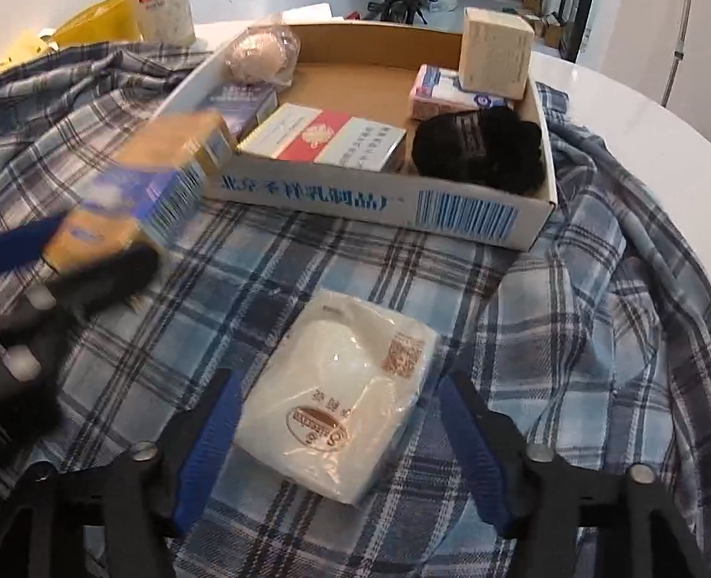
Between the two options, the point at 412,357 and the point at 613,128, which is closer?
the point at 412,357

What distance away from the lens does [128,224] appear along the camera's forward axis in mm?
111

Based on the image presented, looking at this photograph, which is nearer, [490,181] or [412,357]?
[412,357]

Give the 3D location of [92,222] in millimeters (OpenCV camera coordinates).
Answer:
(-96, -24, 114)

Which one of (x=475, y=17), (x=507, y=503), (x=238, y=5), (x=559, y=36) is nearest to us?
(x=507, y=503)

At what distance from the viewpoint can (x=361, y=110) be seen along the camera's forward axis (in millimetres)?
253

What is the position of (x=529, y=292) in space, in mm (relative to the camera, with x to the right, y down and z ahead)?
(78, 2, 159)

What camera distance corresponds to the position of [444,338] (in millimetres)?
169

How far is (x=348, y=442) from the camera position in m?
0.124

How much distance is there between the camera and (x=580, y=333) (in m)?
0.138

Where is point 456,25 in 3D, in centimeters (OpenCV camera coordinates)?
(73.1, -182.1, 212.5)

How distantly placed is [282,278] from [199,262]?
49mm

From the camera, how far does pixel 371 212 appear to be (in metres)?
0.190

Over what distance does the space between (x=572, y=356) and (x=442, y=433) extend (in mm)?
63

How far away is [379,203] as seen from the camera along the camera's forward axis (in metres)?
0.184

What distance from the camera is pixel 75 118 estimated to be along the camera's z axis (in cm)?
26.4

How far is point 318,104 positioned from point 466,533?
0.278 meters

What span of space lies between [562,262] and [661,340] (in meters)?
0.079

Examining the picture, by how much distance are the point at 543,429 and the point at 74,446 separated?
215 mm

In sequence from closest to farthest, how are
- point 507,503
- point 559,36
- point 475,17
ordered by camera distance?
point 507,503 < point 475,17 < point 559,36

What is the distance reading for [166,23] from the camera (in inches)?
12.92

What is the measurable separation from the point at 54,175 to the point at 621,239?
0.421 meters

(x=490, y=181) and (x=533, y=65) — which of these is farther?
(x=533, y=65)
